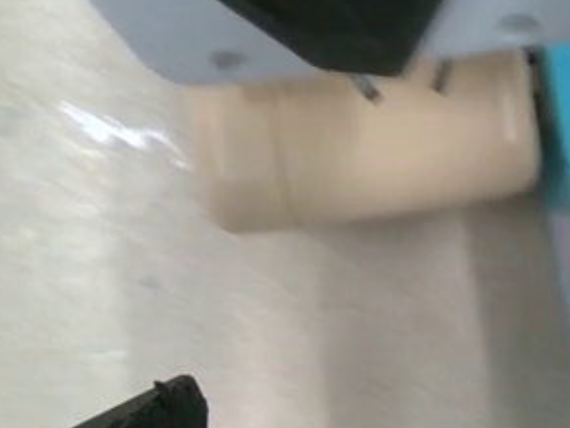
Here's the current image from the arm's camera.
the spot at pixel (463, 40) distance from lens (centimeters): 11.3
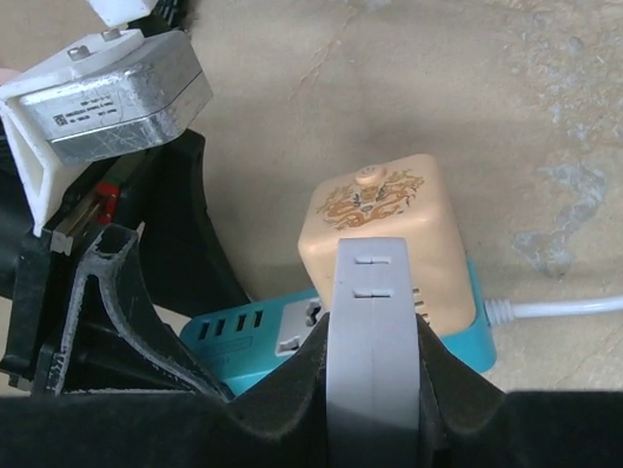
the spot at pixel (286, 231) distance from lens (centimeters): 29.6
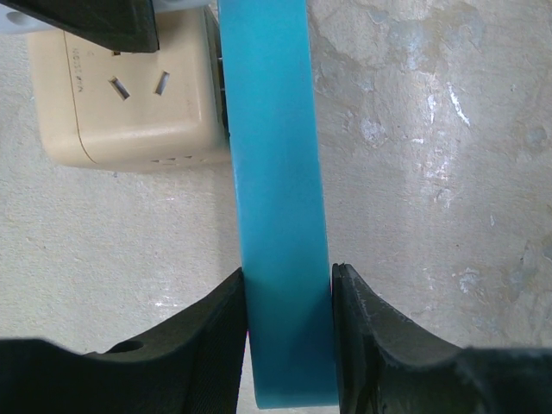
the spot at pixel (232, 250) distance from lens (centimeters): 18.1
